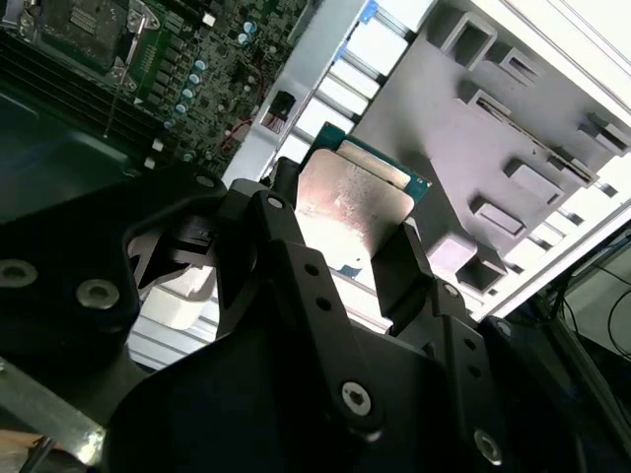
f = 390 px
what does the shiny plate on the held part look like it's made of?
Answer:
It looks like bare, silvery metal.
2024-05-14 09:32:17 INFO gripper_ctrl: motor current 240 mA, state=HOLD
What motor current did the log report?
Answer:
The log reported a motor current of 240 mA.
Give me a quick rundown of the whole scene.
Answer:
A black gripper is holding a flat part with a silvery metal plate on a green board. Behind it is a grey fixture with raised slots and blocks, set among bright metallic rails. A green circuit board with small components is at the upper left, and some thin cables show at the right edge.
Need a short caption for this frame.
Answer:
Gripper holding a processor-like chip
Estimate the camera's range to the point at 361,381. I need it in inches. A rough figure will do. Tell me briefly.
Answer:
It's 3 inches away.
How far away does the point located at 357,193 sit from the point where this was shot in inches? A rough figure will do. Tell me briefly.
Answer:
Roughly 6 inches.
